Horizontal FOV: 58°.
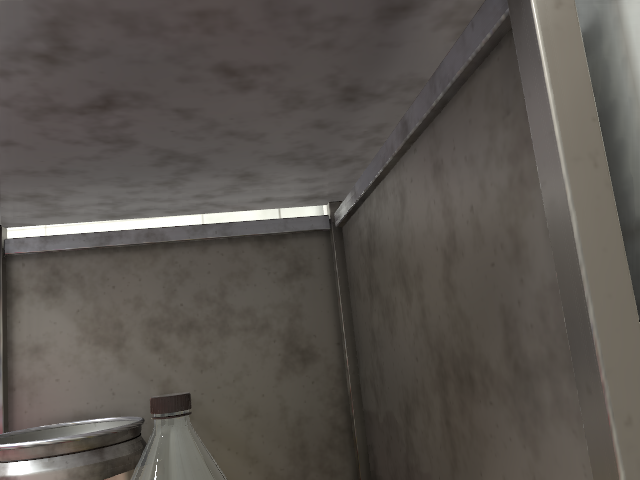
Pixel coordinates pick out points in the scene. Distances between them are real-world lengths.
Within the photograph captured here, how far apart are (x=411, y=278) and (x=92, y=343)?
574 millimetres

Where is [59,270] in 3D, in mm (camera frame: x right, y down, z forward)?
(-433, 51, 967)

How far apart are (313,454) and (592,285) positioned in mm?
758

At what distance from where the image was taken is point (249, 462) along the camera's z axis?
952 millimetres

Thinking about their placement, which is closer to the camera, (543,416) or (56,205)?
(543,416)

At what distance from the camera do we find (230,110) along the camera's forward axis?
23.68 inches

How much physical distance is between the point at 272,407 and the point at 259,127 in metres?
0.517

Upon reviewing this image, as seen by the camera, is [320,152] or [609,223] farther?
[320,152]

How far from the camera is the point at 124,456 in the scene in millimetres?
748

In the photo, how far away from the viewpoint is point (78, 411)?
93.1 centimetres

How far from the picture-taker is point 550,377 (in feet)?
1.255

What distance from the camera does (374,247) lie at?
0.814 m

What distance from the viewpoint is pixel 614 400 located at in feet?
0.969

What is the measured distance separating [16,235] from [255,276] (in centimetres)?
159.7

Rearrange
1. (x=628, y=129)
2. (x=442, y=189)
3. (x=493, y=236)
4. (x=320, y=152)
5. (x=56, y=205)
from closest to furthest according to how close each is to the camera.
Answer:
(x=628, y=129) < (x=493, y=236) < (x=442, y=189) < (x=320, y=152) < (x=56, y=205)

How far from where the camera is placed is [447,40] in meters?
0.505

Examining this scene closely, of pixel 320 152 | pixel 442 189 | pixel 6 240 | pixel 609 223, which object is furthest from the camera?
pixel 6 240

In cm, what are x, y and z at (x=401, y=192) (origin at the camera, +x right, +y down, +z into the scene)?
(9.4, -5.5, 67.1)

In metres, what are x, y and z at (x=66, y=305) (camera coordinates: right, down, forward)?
(-0.418, 0.108, 0.959)

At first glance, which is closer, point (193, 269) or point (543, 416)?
point (543, 416)

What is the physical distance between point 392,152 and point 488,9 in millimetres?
260

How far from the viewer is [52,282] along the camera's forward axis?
962 mm

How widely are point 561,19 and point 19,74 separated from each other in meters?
0.416
